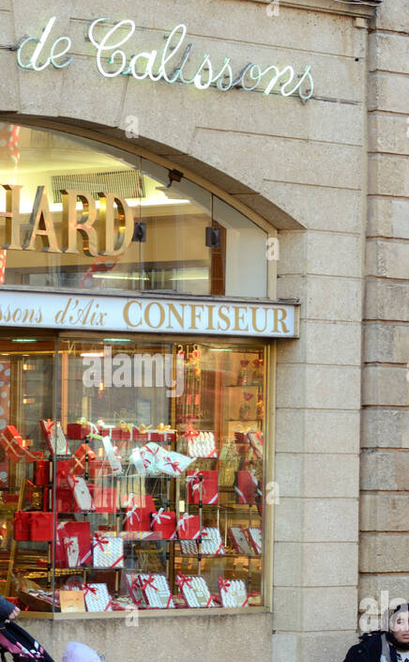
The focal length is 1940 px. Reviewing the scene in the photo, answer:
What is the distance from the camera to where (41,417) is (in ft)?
42.8

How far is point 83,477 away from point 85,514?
25 centimetres

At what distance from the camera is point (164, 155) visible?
43.9ft

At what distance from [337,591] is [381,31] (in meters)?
4.01

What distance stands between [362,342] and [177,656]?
265 centimetres

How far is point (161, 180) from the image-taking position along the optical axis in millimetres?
13517

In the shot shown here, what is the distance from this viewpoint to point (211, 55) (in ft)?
43.4

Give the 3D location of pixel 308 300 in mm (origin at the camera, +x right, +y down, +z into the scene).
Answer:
(727, -210, 13714)

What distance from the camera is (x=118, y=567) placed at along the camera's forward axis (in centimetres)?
1326

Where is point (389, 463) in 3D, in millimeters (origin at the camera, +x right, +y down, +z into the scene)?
(1320, 943, 13889)

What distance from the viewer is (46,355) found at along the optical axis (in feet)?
42.4

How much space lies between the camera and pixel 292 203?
13.6 m

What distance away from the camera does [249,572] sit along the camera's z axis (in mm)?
13772

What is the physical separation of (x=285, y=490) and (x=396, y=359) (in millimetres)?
1253

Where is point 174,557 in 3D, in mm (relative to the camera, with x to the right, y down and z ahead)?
(-206, 1584, 13578)

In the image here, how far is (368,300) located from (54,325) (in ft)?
8.21

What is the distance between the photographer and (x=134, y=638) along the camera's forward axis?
42.3 feet

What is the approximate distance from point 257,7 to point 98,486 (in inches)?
136
